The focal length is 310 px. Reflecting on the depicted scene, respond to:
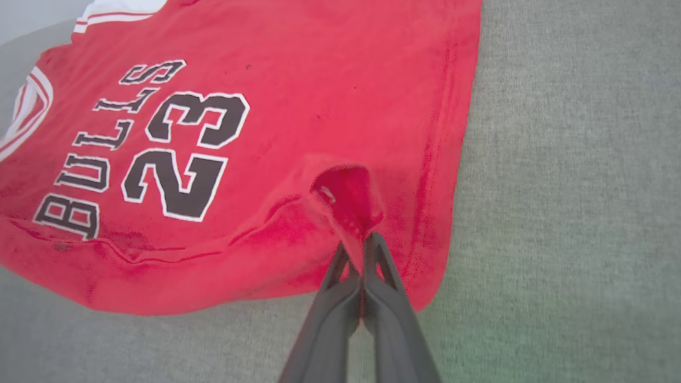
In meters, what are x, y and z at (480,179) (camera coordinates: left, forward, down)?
(-0.073, 0.159, -0.006)

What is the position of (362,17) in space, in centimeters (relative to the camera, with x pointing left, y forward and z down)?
(-1.6, 22.6, -12.8)

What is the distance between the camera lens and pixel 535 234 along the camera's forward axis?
0.467 ft

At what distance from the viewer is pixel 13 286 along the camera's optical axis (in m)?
0.237

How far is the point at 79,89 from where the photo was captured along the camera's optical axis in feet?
0.932

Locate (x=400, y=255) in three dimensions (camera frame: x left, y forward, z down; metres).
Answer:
(-0.029, 0.150, 0.031)

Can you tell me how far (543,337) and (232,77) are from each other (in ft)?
0.806

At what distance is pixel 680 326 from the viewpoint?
11.5 centimetres

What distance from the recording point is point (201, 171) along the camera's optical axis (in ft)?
0.660

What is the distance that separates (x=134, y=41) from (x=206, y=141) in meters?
0.186

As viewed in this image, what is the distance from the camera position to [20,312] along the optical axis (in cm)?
22.7

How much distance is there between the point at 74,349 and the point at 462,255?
24.5 centimetres

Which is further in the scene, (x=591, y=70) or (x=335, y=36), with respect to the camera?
(x=335, y=36)

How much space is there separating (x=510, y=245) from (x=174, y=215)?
18.9 centimetres

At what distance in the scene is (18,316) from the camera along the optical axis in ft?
0.744

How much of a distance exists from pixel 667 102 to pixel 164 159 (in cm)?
29.6

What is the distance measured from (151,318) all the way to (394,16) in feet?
0.824

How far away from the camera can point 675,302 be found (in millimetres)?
118

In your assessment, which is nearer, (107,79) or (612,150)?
(612,150)

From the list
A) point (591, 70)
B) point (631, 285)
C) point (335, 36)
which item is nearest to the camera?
point (631, 285)

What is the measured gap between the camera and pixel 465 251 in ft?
0.488

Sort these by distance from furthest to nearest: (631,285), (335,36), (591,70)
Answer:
(335,36) → (591,70) → (631,285)
